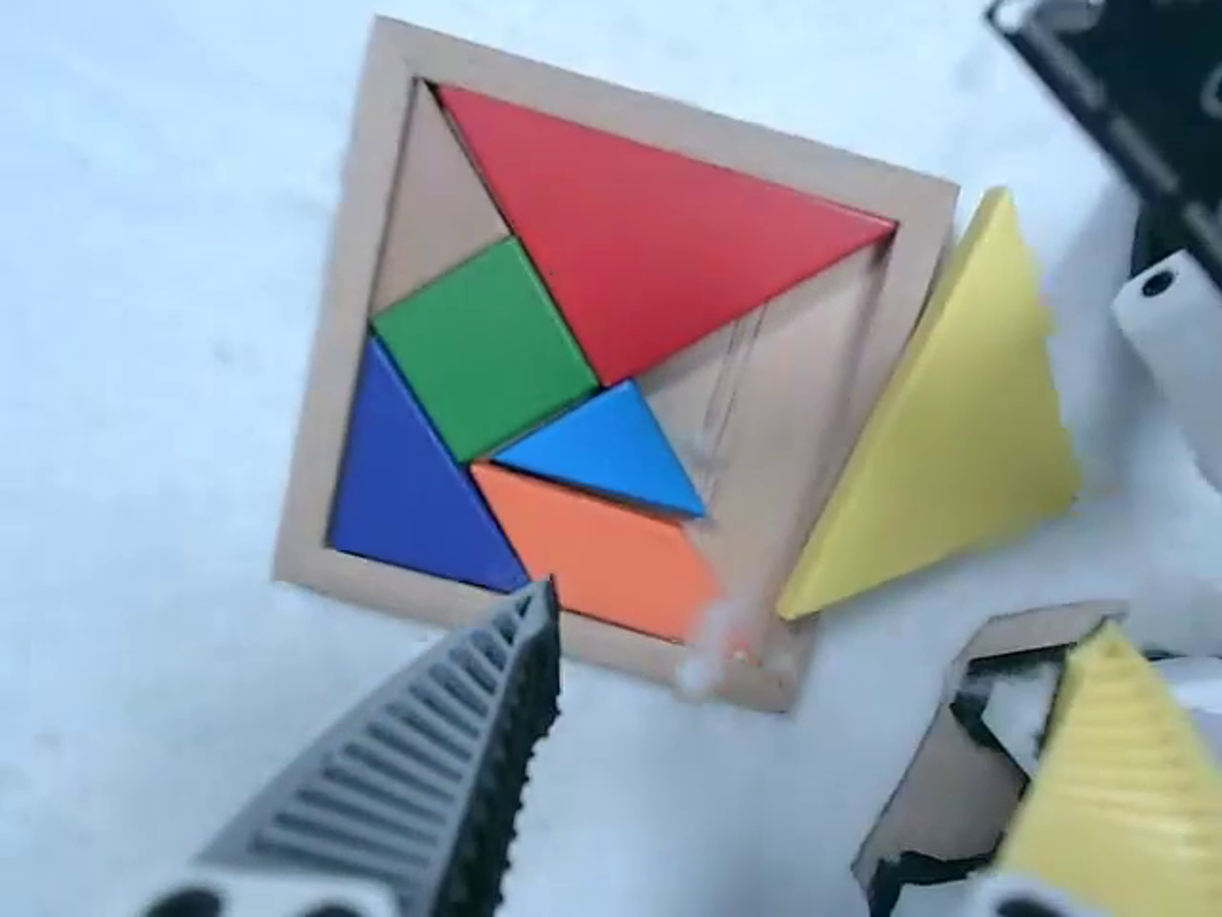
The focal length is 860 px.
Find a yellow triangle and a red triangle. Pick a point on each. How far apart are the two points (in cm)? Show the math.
Yellow triangle: at (946, 440), depth ≈ 17.6 cm
Red triangle: at (640, 218), depth ≈ 17.4 cm
Offset in the image plane ≈ 7.7 cm
Depth offset = 17.6 - 17.4 = 0.2 cm
Straight-line distance = √(offset in the image plane² + depth offset²) = √(7.7² + 0.2²) = 7.7 cm
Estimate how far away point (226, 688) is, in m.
0.206
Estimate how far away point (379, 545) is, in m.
0.189
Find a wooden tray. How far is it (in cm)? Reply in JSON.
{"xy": [327, 365], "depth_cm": 18.2}
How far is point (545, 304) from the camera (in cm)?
17.7
